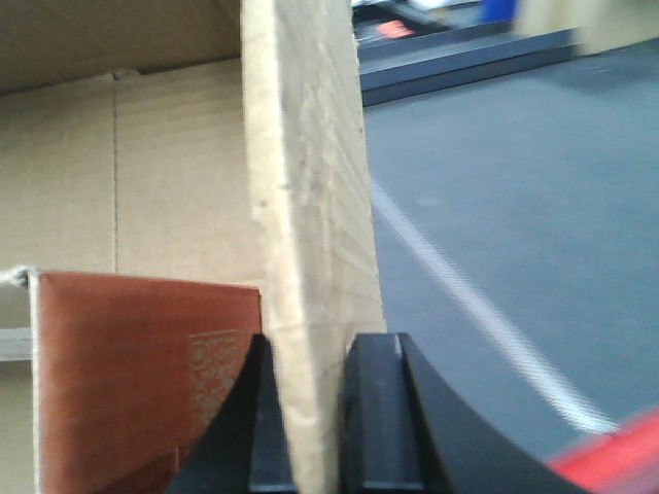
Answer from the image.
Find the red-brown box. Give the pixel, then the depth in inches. [133, 381], 5.3 inches
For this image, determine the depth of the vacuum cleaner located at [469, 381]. Not found.
